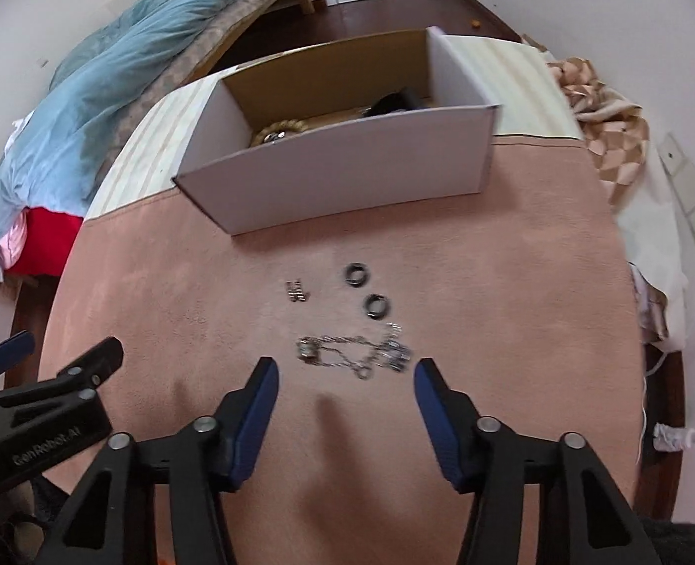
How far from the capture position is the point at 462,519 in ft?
0.373

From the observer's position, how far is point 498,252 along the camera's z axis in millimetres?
166

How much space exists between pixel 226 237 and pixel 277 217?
0.157 ft

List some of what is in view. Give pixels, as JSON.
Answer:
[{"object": "chain", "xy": [353, 351]}]

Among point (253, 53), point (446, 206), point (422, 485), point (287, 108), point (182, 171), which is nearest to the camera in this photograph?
point (422, 485)

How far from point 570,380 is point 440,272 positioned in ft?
0.326

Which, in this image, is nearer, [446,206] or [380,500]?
[380,500]

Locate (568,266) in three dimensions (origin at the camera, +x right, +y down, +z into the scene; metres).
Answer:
(0.135, -0.010, 0.152)

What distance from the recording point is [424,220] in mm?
185

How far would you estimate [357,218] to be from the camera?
0.639 ft

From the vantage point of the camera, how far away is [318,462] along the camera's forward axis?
0.142 m

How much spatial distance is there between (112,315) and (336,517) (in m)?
0.243

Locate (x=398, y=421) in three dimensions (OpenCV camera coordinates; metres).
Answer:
(0.026, 0.070, 0.143)

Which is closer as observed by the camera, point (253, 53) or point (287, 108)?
point (287, 108)

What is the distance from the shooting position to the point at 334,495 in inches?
5.23

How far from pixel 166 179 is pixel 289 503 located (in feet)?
1.018

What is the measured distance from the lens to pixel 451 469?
68 mm

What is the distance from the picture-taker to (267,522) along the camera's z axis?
0.131 m
